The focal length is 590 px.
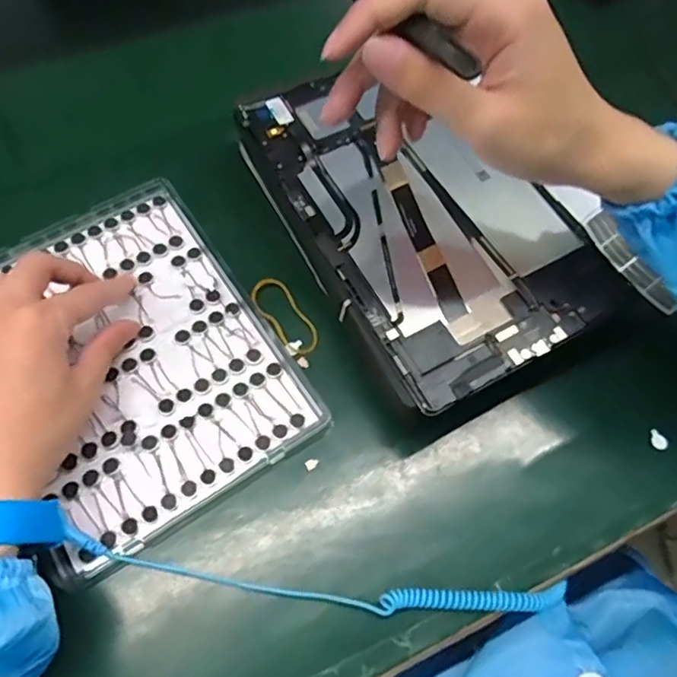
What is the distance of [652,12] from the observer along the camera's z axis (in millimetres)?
553

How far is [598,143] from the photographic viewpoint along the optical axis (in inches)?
10.35

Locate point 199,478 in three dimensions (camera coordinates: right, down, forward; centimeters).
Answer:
(-7.8, 7.8, 32.8)

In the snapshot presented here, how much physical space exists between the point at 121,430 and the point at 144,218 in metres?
0.15

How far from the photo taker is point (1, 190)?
20.11 inches

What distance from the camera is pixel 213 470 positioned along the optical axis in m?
0.33

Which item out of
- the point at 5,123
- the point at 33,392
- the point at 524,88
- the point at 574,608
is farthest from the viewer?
the point at 5,123

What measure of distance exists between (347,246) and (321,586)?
0.625ft

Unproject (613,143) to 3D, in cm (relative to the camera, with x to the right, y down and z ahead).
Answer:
(12.5, -8.8, 26.6)

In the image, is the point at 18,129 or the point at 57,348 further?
the point at 18,129

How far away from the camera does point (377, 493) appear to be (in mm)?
335

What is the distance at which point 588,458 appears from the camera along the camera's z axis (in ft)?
1.17

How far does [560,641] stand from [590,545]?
0.11m

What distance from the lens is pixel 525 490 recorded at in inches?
13.34

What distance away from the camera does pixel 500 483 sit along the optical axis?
1.105 ft

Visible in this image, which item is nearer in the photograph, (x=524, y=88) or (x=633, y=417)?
(x=524, y=88)

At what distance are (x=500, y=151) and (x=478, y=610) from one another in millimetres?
229

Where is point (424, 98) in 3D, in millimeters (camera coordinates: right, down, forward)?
(36, -101, 247)

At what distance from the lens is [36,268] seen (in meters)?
0.32

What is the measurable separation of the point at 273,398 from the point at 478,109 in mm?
196

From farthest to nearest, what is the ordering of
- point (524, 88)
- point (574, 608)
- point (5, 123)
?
point (5, 123) → point (574, 608) → point (524, 88)

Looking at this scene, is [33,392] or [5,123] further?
[5,123]

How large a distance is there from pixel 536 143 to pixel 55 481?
11.82 inches
